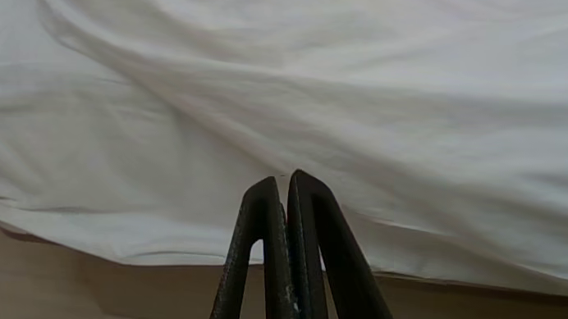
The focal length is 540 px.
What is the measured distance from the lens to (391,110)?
485 millimetres

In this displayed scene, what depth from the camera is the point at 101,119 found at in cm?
63.3

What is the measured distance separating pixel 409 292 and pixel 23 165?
1.881ft

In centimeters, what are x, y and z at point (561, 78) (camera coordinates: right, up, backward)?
(23.2, 6.7, -48.0)

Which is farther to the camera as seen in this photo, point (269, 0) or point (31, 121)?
point (31, 121)

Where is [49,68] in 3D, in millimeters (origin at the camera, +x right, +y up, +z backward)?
(-276, 107, -622)

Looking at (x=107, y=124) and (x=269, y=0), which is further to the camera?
(x=107, y=124)

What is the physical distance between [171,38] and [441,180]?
0.29 m

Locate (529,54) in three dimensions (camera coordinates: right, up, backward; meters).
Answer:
(0.214, 0.090, -0.500)

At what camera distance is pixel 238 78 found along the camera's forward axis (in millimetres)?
516

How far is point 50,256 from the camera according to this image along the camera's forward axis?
1.07 meters

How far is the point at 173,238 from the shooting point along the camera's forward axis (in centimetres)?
69.8

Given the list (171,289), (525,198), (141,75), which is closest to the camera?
(525,198)

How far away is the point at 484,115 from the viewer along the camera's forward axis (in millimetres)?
474

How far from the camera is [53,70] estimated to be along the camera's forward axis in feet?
2.04

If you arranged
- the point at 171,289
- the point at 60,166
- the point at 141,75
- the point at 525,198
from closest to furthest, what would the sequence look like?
1. the point at 525,198
2. the point at 141,75
3. the point at 60,166
4. the point at 171,289

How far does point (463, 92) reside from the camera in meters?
0.47

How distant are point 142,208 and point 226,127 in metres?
0.23

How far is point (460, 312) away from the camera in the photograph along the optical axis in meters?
0.83

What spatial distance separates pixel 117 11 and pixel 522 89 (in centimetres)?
39.9

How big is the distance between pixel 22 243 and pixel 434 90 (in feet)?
3.18

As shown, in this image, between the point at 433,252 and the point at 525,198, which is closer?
the point at 525,198

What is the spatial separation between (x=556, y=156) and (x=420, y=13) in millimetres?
182
